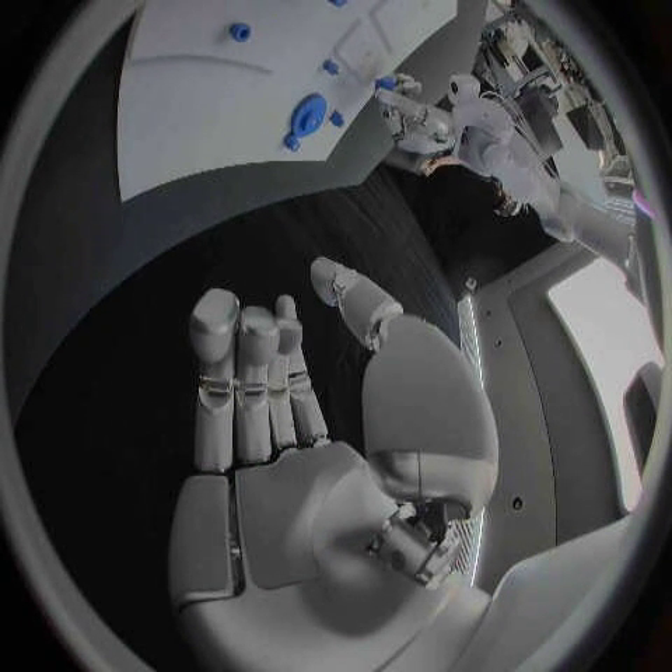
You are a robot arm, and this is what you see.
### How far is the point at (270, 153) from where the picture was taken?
approx. 22.9cm

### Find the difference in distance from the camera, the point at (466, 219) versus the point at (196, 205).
approx. 189.4cm

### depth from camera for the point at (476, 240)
approx. 217.0cm

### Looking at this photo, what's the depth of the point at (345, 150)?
approx. 38.2cm

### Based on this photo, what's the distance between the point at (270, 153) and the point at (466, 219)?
approx. 300.1cm

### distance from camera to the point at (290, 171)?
approx. 31.3cm

